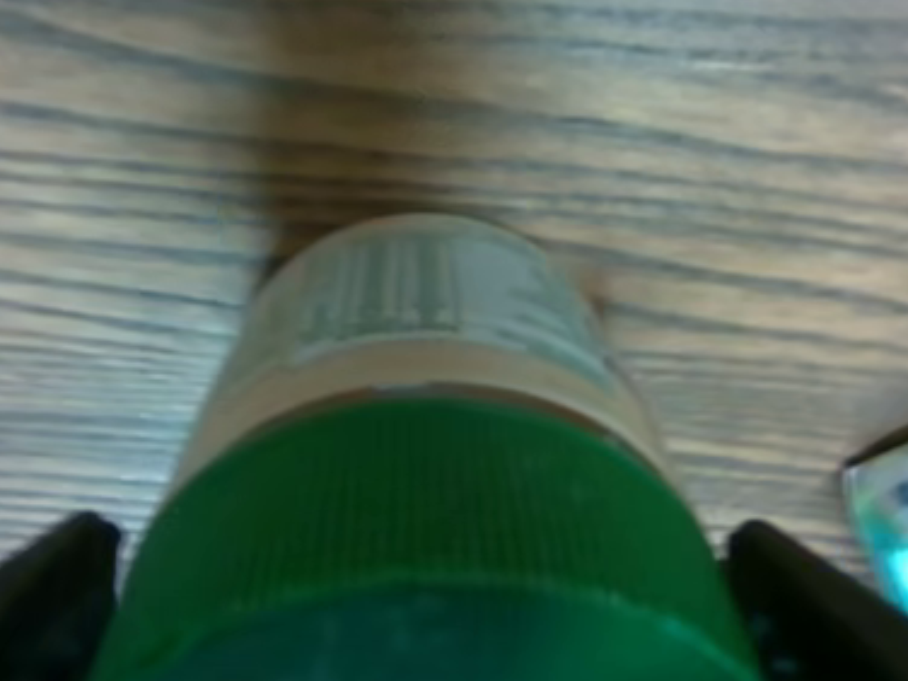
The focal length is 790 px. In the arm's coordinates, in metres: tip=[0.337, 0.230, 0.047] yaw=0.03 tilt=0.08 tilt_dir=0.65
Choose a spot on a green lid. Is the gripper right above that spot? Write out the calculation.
Green lid: pixel (426, 554)
Going straight down, the gripper lands at: (425, 352)
Gap right in the picture ≈ -0.002 m
Gap up in the picture ≈ 0.023 m (as if seen from straight overhead; perspective puts the point's pixel below the landing spot)
Picture right, in the arm's axes = (cos(yaw), sin(yaw)) = (cos(0.03), sin(0.03)) = (1.000, 0.030)
Picture up, in the arm's axes = (-sin(yaw), cos(yaw)) = (-0.030, 1.000)
Move = gap right × picture right + gap up × picture up = -0.002 × (1.000, 0.030) + 0.023 × (-0.030, 1.000) = (-0.003, 0.023) m
New position = tip + move = (0.337, 0.230) + (-0.003, 0.023) = (0.334, 0.253) m
Length of the move = √((-0.003)² + 0.023²) = 0.023 m
Lined up (within 0.02 m)? 0.023 ≥ 0.02, so no
